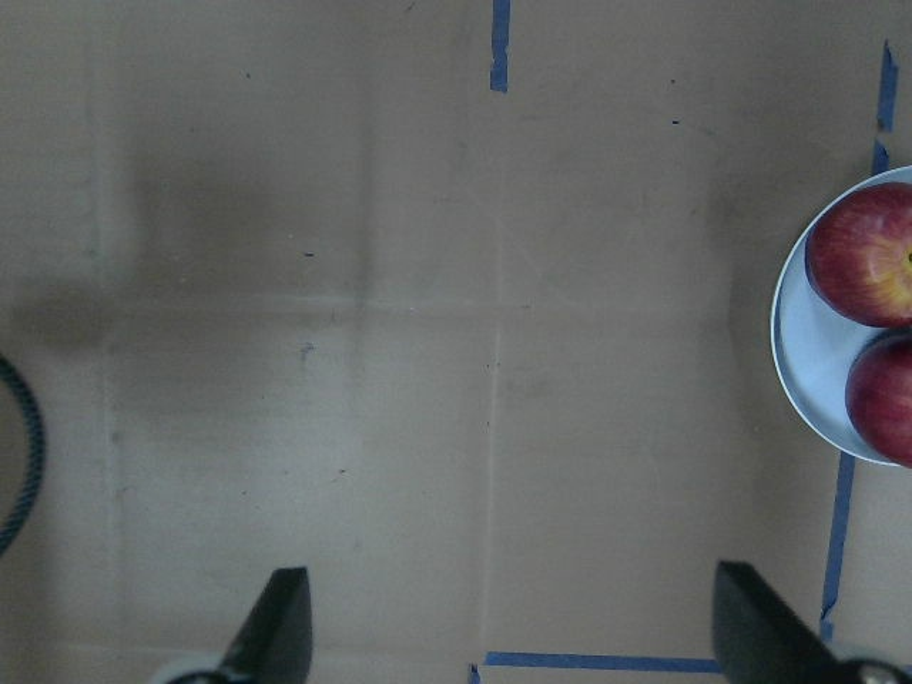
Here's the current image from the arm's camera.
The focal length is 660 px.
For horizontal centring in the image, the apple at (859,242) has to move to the left.
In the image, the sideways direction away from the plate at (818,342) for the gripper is left.
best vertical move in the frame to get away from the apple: down
